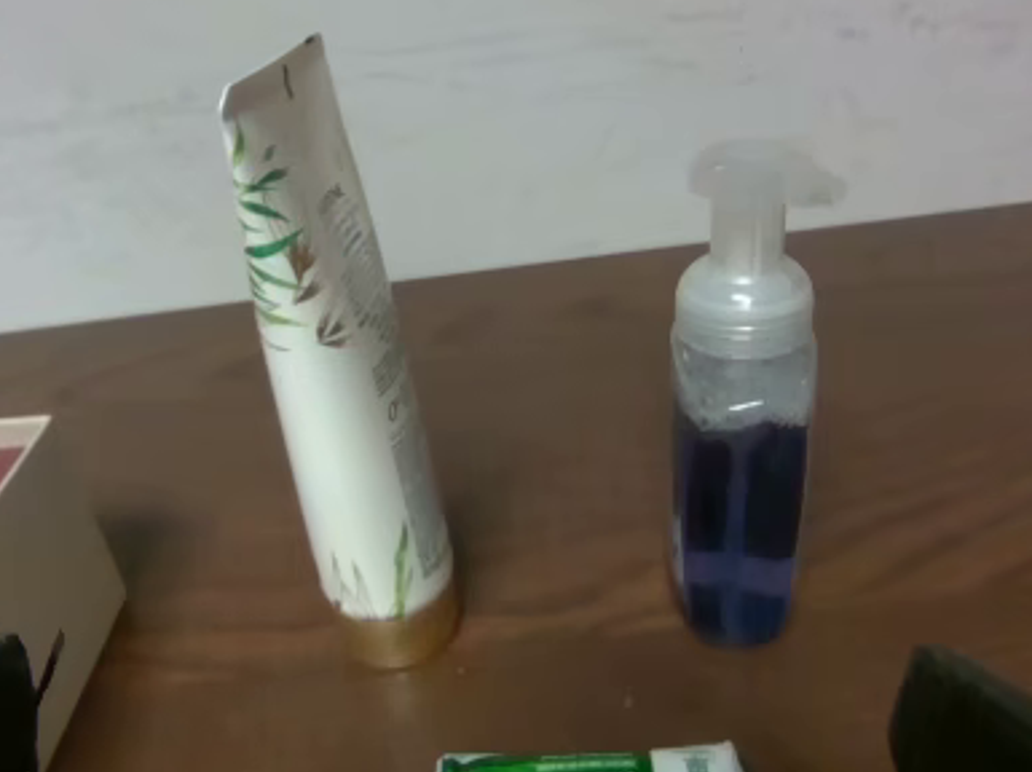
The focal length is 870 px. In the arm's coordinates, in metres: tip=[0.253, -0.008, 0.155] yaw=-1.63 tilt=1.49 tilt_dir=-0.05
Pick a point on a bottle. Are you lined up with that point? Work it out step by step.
Bottle: pixel (746, 293)
Where the gripper would land if lowered vertically: below the picture
Offset right in the picture ~ 0.079 m
Offset up in the picture ~ 0.174 m
Picture right, in the arm's axes = (cos(yaw), sin(yaw)) = (cos(-1.63), sin(-1.63)) = (-0.059, -0.998)
Picture up, in the arm's axes = (-sin(yaw), cos(yaw)) = (0.998, -0.059)
Move = offset right * picture right + offset up * picture up = 0.079 * (-0.059, -0.998) + 0.174 * (0.998, -0.059) = (0.169, -0.089) m
Target = tip + move = (0.253, -0.008) + (0.169, -0.089) = (0.422, -0.097) m
Length of the move = sqrt(0.169**2 + (-0.089)**2) = 0.191 m
Lined up (within 0.02 m)? 0.191 >= 0.02, so no
